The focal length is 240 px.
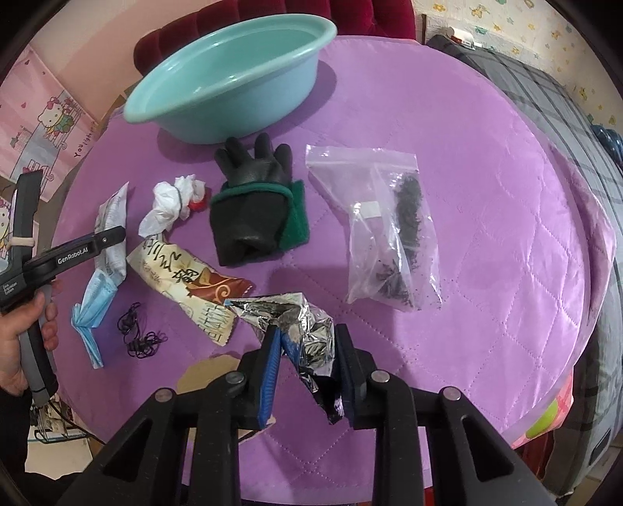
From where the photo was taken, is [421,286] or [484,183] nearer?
[421,286]

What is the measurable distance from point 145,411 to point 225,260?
13.7 cm

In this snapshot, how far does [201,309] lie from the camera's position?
0.169 metres

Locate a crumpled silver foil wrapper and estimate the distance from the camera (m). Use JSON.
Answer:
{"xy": [312, 335], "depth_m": 0.112}

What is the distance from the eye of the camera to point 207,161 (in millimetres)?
238

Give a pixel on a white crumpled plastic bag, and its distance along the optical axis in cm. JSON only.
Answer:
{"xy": [171, 202], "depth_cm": 19.0}

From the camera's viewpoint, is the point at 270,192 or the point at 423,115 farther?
the point at 423,115

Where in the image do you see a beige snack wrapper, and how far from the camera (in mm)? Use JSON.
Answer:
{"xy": [187, 284], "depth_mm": 176}

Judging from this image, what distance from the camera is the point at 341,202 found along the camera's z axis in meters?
0.188

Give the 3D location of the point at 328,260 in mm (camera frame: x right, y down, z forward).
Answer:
(16, -7, 182)

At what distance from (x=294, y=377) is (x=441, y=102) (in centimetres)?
34.0

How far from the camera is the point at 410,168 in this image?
0.185 meters

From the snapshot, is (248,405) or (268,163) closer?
(248,405)

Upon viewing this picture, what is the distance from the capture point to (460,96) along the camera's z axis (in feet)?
0.676

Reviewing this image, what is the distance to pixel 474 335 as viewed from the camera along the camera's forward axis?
14.5 centimetres

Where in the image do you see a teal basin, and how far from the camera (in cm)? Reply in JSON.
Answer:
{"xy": [253, 105], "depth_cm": 18.3}

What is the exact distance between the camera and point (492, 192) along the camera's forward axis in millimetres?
168

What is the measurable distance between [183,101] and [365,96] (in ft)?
0.676

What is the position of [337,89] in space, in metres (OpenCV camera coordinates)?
(0.038, -0.231, 0.241)

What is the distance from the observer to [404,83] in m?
0.227

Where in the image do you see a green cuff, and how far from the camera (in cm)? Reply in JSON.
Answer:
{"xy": [297, 220], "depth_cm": 18.4}

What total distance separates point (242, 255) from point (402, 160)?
0.522 feet
